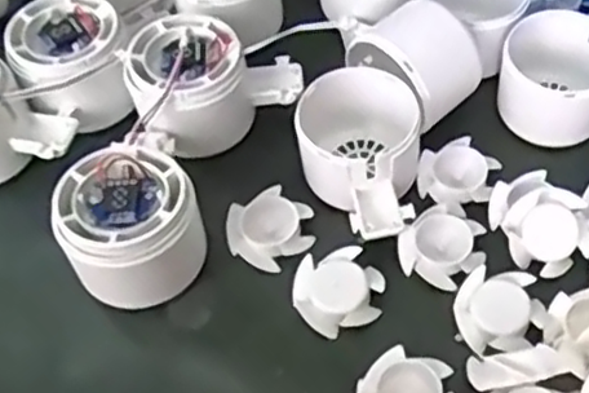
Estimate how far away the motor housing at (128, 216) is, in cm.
35.8
